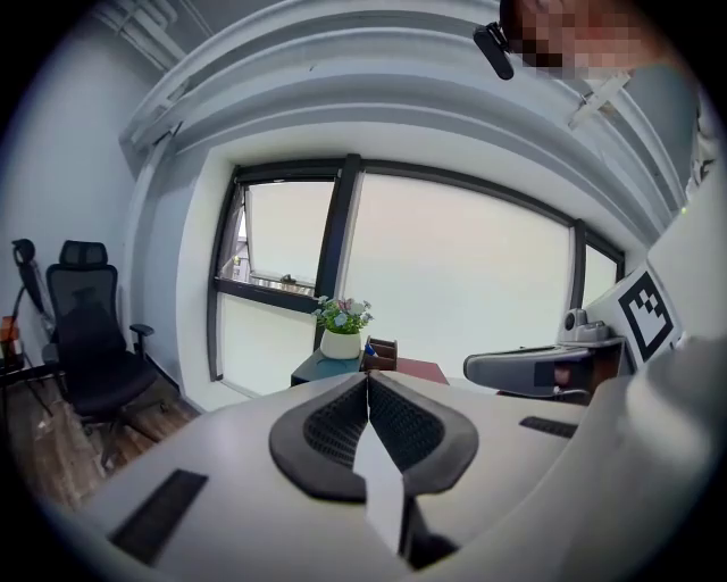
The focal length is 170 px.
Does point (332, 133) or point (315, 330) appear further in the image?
point (315, 330)

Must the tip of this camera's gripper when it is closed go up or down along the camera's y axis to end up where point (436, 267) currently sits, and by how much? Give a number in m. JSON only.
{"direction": "up", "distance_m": 0.178}

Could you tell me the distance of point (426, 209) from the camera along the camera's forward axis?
901mm

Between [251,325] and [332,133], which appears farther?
[251,325]

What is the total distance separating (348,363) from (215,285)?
1.186 m

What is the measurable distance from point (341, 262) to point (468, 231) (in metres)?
0.747

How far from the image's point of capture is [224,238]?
0.992 meters

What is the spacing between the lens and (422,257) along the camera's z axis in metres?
0.913

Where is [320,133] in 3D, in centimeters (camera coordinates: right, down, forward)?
(-22.8, -79.3, 67.6)

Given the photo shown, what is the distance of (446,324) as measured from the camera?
91.0 centimetres

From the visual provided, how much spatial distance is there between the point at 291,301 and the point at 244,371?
74.1 cm

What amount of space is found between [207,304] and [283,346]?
665 mm

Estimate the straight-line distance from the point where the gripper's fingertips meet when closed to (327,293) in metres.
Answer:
0.800

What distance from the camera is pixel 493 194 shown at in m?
0.833

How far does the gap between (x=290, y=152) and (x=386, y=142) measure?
1.962ft

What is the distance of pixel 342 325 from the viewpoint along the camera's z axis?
18.79 inches

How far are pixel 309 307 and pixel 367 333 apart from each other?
14.12 inches

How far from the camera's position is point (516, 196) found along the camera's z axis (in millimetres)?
780

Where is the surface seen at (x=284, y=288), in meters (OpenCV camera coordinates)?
(-0.612, -0.015, 1.220)

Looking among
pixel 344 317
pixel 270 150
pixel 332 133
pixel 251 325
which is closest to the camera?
pixel 344 317

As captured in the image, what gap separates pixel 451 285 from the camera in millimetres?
901

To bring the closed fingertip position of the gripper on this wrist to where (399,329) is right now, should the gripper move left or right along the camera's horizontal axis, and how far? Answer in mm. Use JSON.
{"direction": "right", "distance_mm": 178}

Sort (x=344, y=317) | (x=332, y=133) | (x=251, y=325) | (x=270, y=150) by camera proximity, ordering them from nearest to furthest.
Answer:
1. (x=344, y=317)
2. (x=332, y=133)
3. (x=270, y=150)
4. (x=251, y=325)

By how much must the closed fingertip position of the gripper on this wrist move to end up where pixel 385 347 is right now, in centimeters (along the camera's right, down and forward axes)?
(5.6, 13.4, 43.4)

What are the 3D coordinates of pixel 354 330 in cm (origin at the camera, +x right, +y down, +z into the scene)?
(-3.3, 12.0, 50.2)

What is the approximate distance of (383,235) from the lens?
3.052 ft
